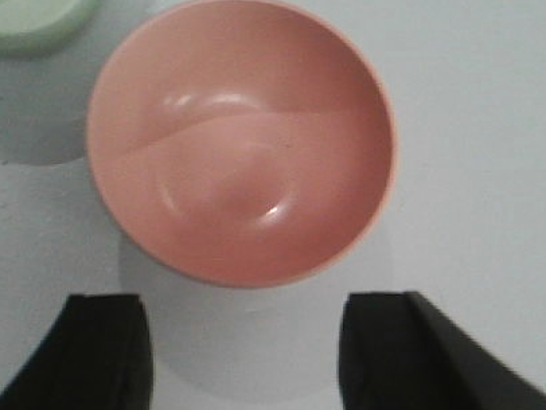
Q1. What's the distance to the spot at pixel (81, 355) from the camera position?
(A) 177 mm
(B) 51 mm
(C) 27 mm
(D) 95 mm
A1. (D) 95 mm

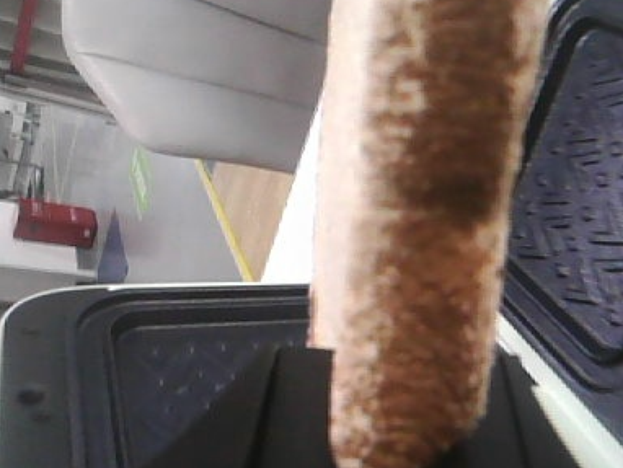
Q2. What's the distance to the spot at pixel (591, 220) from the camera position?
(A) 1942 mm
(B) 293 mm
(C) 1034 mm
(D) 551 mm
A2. (B) 293 mm

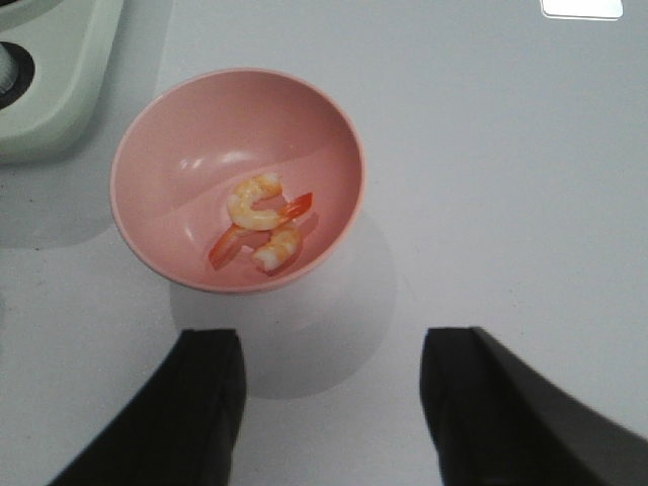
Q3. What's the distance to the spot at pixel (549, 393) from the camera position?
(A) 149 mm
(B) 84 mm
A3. (B) 84 mm

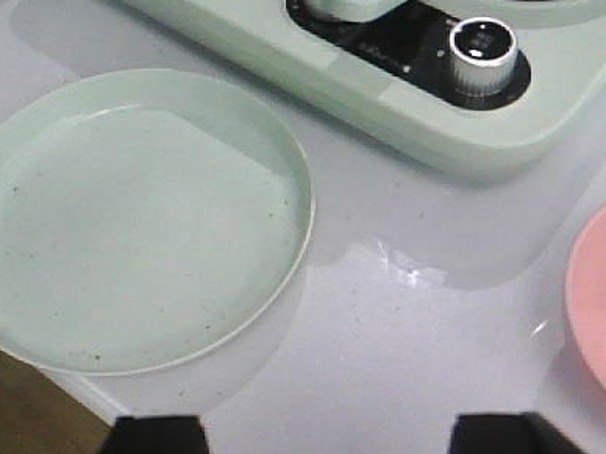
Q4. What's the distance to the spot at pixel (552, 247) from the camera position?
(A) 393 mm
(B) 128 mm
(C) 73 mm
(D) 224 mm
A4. (A) 393 mm

